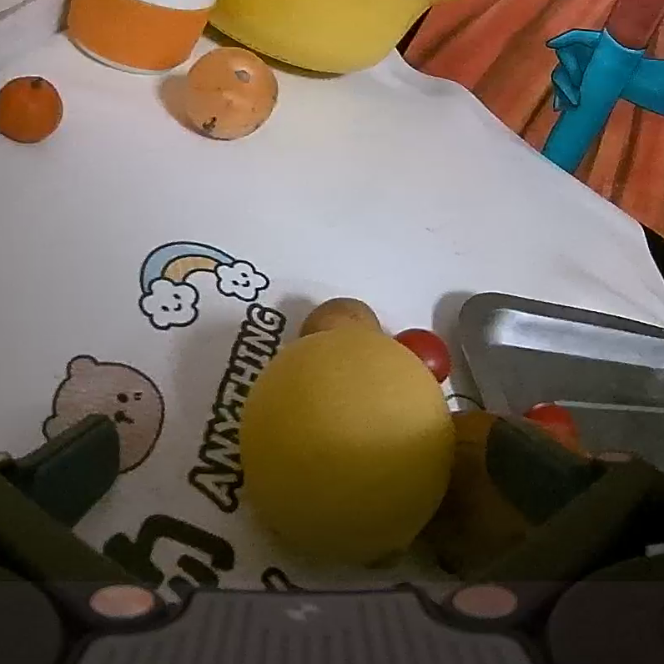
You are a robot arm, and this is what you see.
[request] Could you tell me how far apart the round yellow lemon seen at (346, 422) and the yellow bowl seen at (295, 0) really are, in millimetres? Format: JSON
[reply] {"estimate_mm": 288}
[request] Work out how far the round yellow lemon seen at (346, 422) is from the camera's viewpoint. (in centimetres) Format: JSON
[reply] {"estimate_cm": 13.9}
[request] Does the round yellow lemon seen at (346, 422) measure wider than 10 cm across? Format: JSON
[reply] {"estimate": false}
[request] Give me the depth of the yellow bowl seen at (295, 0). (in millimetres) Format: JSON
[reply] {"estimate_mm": 348}
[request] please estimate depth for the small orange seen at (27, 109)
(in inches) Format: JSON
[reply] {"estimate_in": 8.7}
